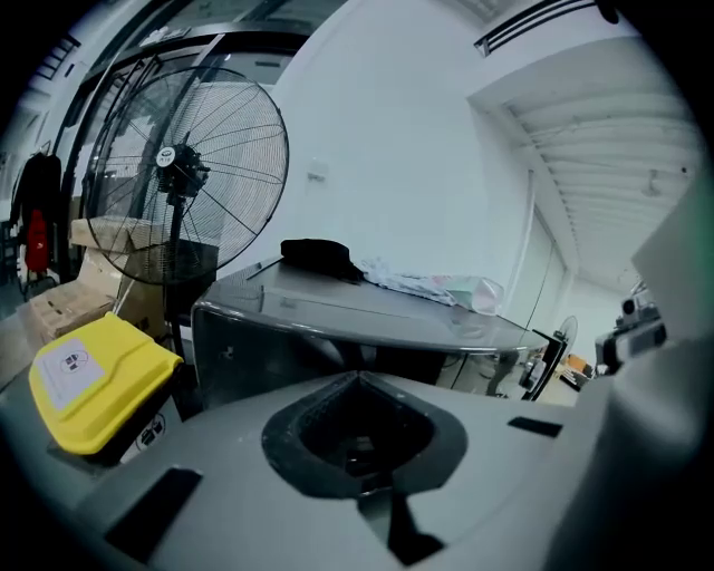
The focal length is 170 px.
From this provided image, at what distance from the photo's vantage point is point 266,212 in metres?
0.512

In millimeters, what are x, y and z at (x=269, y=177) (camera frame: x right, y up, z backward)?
(-307, 386, -492)

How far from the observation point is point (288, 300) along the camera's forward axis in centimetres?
13.1

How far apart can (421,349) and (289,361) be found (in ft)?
0.322

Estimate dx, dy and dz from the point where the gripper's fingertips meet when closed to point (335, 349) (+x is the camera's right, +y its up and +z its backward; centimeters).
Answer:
(-2.3, 1.0, -0.1)

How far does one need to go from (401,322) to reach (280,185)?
601 mm

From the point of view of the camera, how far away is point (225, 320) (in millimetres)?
102

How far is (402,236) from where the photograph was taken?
91.0 cm

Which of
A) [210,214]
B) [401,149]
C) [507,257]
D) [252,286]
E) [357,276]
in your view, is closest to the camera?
[252,286]

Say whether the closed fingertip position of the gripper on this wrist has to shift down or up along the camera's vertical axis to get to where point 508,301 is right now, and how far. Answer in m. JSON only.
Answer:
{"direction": "down", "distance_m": 0.096}

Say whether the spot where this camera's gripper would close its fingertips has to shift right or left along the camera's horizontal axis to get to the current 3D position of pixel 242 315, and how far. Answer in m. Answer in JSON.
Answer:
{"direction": "left", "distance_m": 0.086}

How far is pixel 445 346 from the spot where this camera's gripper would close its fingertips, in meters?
0.067

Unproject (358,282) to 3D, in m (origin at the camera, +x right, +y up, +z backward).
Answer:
(0.003, 0.008, -0.298)

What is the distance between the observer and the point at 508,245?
1217mm

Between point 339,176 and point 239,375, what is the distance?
0.885 metres

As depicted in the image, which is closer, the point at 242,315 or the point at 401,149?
the point at 242,315

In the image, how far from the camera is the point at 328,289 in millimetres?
190

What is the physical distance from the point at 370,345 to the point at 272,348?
69mm

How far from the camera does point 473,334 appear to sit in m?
0.157

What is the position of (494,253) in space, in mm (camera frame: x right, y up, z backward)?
(1158, 284, -1168)

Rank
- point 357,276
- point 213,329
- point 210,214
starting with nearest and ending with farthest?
point 213,329
point 357,276
point 210,214

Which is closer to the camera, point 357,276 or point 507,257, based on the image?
point 357,276

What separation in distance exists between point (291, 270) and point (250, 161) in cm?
58.0

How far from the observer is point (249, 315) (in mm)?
102

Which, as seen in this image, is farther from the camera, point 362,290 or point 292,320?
point 362,290

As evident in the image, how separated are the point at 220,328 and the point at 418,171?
1.111m

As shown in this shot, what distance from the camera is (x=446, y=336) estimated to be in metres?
0.139
